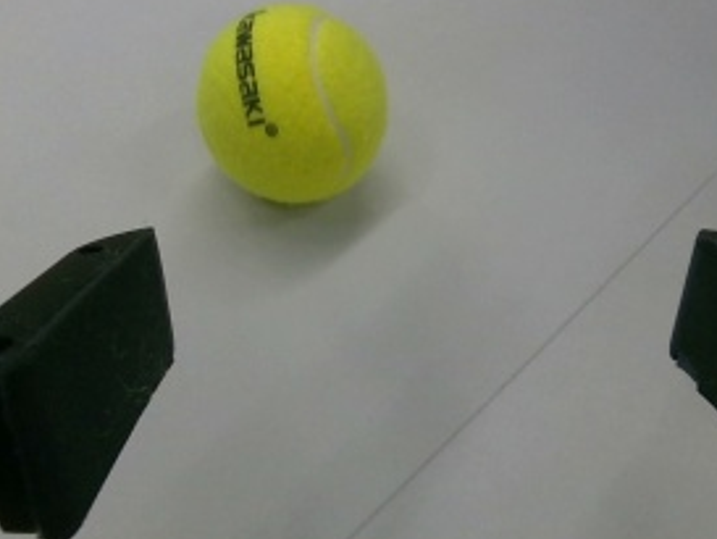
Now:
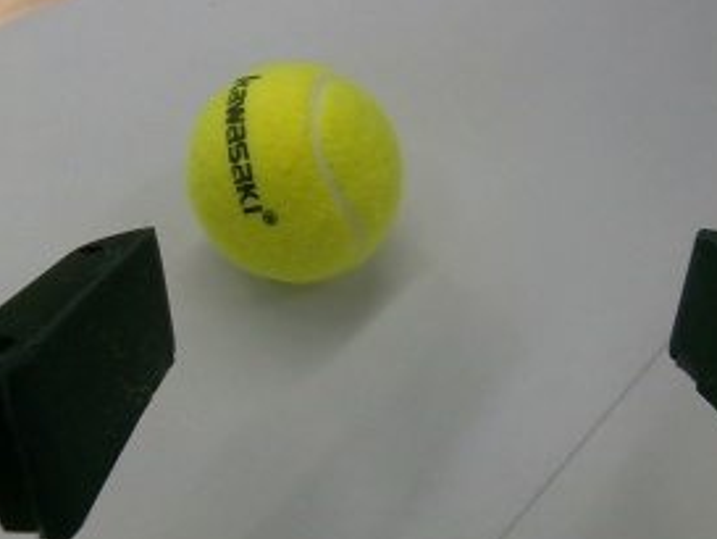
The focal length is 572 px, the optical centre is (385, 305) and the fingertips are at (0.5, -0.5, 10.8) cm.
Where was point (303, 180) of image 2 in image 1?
[302, 97]
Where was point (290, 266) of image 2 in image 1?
[286, 179]
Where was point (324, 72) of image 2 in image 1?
[322, 12]
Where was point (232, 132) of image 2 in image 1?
[240, 54]
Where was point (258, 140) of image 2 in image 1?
[264, 61]
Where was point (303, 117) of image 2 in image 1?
[303, 42]
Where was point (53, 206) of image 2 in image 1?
[69, 140]
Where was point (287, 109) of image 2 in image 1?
[289, 35]
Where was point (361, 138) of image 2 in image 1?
[352, 65]
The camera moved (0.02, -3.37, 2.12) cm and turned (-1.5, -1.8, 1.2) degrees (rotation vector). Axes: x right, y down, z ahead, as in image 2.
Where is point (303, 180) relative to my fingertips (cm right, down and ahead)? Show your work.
In image 1: (302, 97)
Lens distortion: small
Corrected for the turn = (302, 97) rotated by (1.5, 1.8, -1.2) degrees = (315, 82)
Shift in y = 82 − 180 = -98 px
Pixels from centre = 82 − 305 = -223 px
Depth = (focal length × move down − pixels from centre × move ahead) ÷ shift = (572 × (-3.37) − (-223) × 2.12) ÷ (-98) = (-1927.64 − (-472.76)) ÷ (-98) = -1454.88 ÷ (-98) = 14.8 cm
Right of the camera = (x − centre x) × depth ÷ focal length = (303 − 385) × 14.8 ÷ 572 = -2.1 cm
Down from the camera = (y − centre y) × depth ÷ focal length = (180 − 305) × 14.8 ÷ 572 = -3.2 cm
From the fingertips = (right, down, depth) − fingertips = (-2.1, -3.2, 14.8) − (0.5, -0.5, 10.8) = (-2.6, -2.7, 4.0) cm
Between the fingers? no
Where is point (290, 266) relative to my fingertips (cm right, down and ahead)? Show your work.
In image 1: (286, 179)
Lens distortion: small
Corrected for the turn = (286, 179) rotated by (1.5, 1.8, -1.2) degrees = (301, 166)
Shift in y = 166 − 266 = -100 px
Pixels from centre = 166 − 305 = -139 px
Depth = (focal length × move down − pixels from centre × move ahead) ÷ shift = (572 × (-3.37) − (-139) × 2.12) ÷ (-100) = (-1927.64 − (-294.68)) ÷ (-100) = -1632.96 ÷ (-100) = 16.3 cm
Right of the camera = (x − centre x) × depth ÷ focal length = (290 − 385) × 16.3 ÷ 572 = -2.7 cm
Down from the camera = (y − centre y) × depth ÷ focal length = (266 − 305) × 16.3 ÷ 572 = -1.1 cm
From the fingertips = (right, down, depth) − fingertips = (-2.7, -1.1, 16.3) − (0.5, -0.5, 10.8) = (-3.2, -0.6, 5.5) cm
Between the fingers? no
